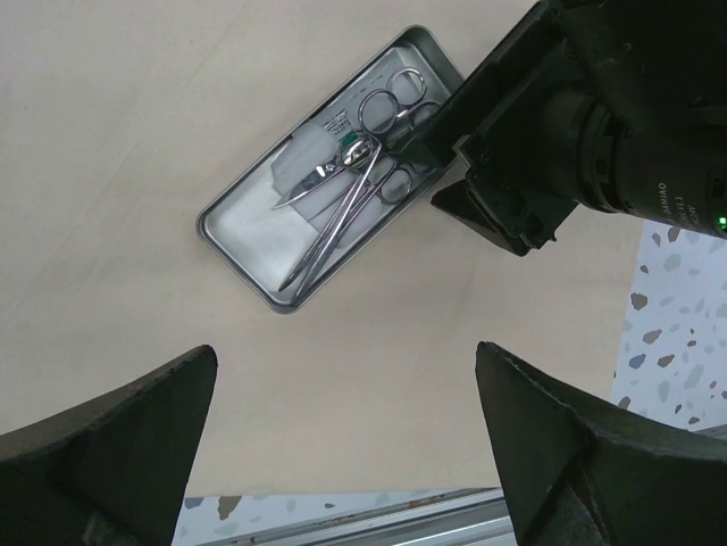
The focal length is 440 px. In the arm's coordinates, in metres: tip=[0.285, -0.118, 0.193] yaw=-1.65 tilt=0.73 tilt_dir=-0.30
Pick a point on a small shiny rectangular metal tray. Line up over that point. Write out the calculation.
Small shiny rectangular metal tray: at (261, 241)
Where the gripper would land: (307, 277)
Error right in the picture ≈ -0.031 m
Error up in the picture ≈ 0.026 m
Picture right, in the arm's axes = (cos(yaw), sin(yaw)) = (cos(-1.65), sin(-1.65)) = (-0.079, -0.997)
Picture up, in the arm's axes = (-sin(yaw), cos(yaw)) = (0.997, -0.079)
Move = error right * picture right + error up * picture up = -0.031 * (-0.079, -0.997) + 0.026 * (0.997, -0.079) = (0.028, 0.029) m
Goal = tip + move = (0.285, -0.118) + (0.028, 0.029) = (0.313, -0.089) m
Distance to move = sqrt(0.028^2 + 0.029^2) = 0.040 m
Lined up to begin with (within 0.02 m)? 0.040 >= 0.02, so no
